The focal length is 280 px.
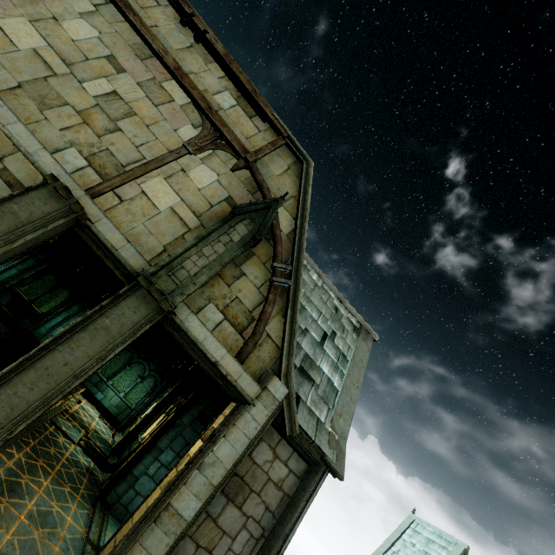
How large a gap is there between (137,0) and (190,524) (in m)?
12.7

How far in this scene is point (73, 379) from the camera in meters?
4.68

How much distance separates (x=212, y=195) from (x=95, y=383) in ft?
46.2

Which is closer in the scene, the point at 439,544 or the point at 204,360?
the point at 204,360

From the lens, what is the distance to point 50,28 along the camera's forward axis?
6.45 meters

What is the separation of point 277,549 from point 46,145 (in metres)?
9.79

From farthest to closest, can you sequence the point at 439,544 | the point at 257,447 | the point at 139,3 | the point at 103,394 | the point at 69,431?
the point at 439,544 > the point at 103,394 > the point at 69,431 > the point at 139,3 > the point at 257,447

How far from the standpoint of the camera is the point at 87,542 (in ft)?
19.1

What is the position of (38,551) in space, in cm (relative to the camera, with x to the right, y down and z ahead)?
(-403, 463, 468)

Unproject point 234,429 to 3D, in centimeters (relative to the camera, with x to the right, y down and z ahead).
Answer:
(-88, 312, 568)

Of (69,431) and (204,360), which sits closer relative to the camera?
(204,360)

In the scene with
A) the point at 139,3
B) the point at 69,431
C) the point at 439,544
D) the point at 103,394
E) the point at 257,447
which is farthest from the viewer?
the point at 439,544

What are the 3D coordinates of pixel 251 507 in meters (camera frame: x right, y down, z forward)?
(-0.57, 4.96, 5.97)

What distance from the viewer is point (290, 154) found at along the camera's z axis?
878 centimetres

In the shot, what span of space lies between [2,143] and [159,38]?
5.21 metres

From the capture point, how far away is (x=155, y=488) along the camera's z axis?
5.42 m

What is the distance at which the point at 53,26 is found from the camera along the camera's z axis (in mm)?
6484

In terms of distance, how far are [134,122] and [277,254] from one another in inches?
187

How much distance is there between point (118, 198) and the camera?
242 inches

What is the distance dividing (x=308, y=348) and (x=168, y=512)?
4.90 m

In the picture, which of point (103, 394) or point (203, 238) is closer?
point (203, 238)

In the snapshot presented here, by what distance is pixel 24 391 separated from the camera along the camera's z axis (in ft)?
14.0

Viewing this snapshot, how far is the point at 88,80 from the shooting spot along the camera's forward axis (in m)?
6.52
